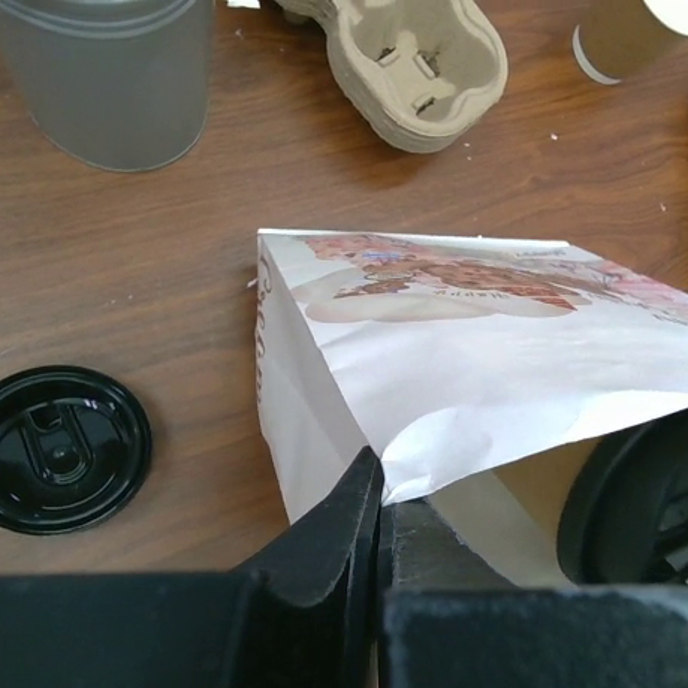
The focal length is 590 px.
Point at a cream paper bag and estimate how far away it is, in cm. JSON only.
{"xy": [461, 355], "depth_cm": 14.8}
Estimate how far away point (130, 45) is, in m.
0.245
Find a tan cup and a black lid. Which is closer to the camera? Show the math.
Tan cup: pixel (621, 36), depth ≈ 44.7 cm
Black lid: pixel (53, 444), depth ≈ 31.3 cm
Compare the depths: 31.3 < 44.7
Closer to the camera: black lid
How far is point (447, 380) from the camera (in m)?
0.136
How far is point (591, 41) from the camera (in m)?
0.474
